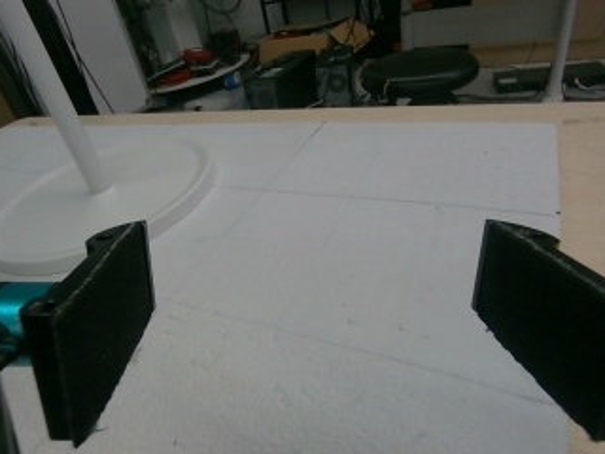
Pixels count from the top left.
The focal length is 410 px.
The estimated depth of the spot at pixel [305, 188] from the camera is 12.6 inches.
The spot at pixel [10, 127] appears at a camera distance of 25.6 inches.
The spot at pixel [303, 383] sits 7.2 inches from the camera.
